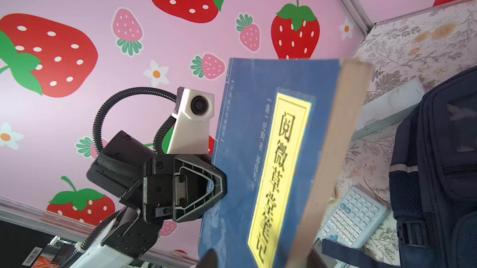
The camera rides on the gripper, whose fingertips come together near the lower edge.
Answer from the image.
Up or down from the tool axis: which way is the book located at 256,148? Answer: up
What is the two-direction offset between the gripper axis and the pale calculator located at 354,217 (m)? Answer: right 0.175 m; down 0.178 m
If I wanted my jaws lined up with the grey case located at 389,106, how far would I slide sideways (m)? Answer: right 0.269 m
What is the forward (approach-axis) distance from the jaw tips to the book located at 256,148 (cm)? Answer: about 4.5 cm
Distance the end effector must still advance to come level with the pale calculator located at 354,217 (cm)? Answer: about 20.2 cm
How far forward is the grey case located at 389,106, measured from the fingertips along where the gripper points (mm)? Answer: about 330 mm
